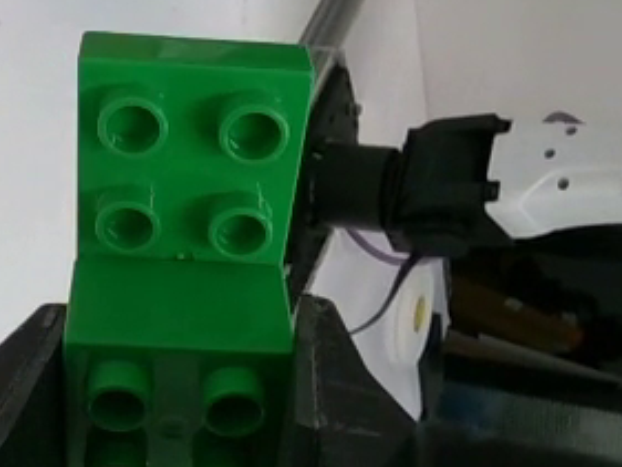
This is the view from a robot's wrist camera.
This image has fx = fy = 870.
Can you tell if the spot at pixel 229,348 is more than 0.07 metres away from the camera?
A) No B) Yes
B

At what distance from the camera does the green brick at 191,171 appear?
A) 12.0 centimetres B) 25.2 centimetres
A

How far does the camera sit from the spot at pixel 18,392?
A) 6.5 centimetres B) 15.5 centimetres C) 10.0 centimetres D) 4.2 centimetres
C

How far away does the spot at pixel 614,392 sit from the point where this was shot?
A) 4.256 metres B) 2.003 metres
A

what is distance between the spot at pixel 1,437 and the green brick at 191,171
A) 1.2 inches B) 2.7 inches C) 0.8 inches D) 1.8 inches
D

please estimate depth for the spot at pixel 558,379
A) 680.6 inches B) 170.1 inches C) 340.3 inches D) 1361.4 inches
B

